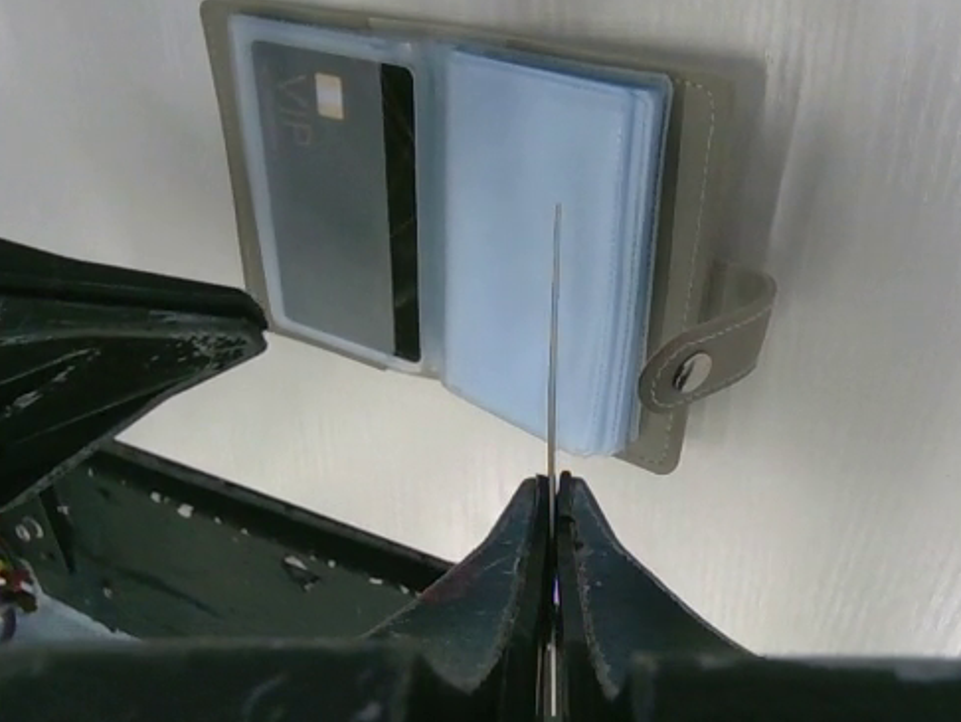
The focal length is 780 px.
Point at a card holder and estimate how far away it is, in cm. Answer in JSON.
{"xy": [406, 153], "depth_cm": 20.4}
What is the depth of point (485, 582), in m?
0.093
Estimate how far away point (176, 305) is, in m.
0.182
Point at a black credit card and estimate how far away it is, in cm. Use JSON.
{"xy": [335, 113], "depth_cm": 20.9}
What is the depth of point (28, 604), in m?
0.468
